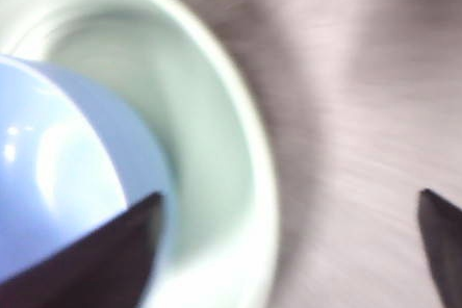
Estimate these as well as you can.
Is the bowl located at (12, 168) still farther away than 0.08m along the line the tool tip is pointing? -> yes
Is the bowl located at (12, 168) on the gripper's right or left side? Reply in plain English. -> For the bowl located at (12, 168), it's left.
